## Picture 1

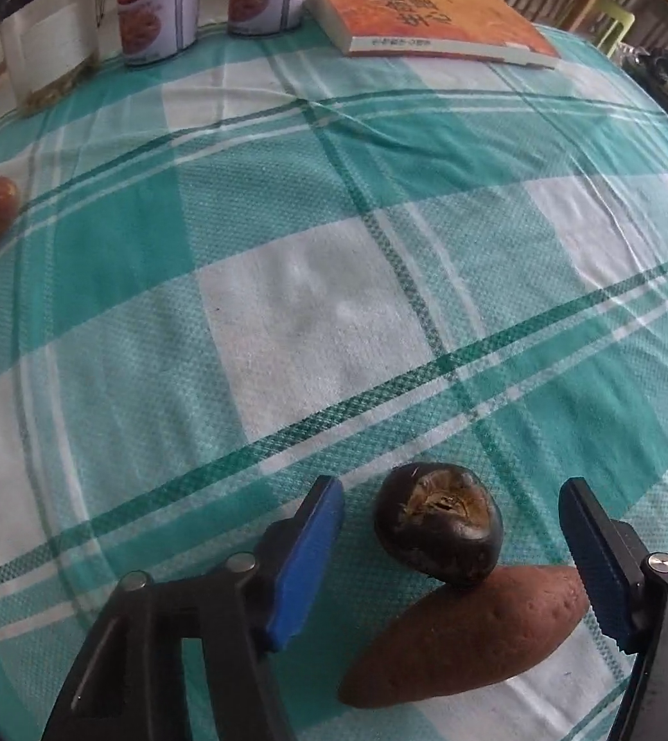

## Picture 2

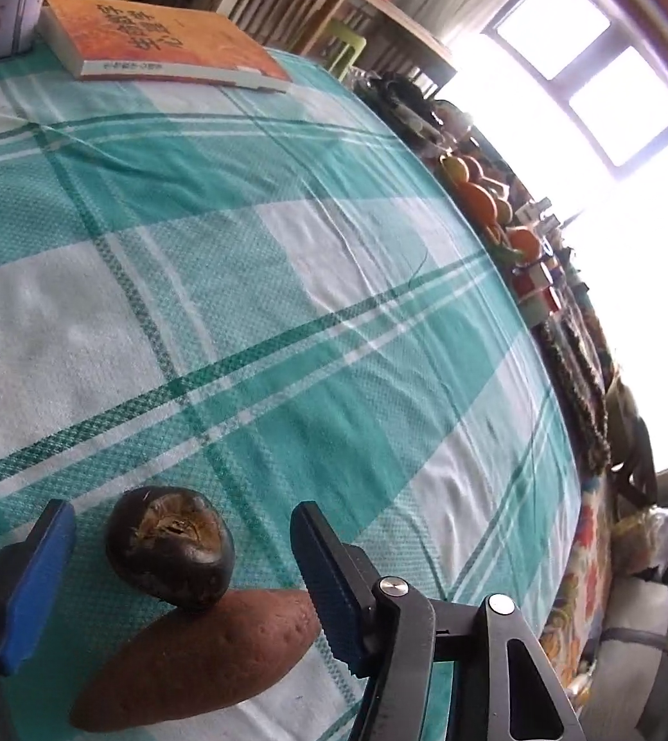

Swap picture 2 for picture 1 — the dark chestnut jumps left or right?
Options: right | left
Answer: right
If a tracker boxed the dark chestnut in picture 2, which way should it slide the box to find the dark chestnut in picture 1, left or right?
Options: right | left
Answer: right
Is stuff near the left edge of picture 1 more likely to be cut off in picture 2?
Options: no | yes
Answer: yes
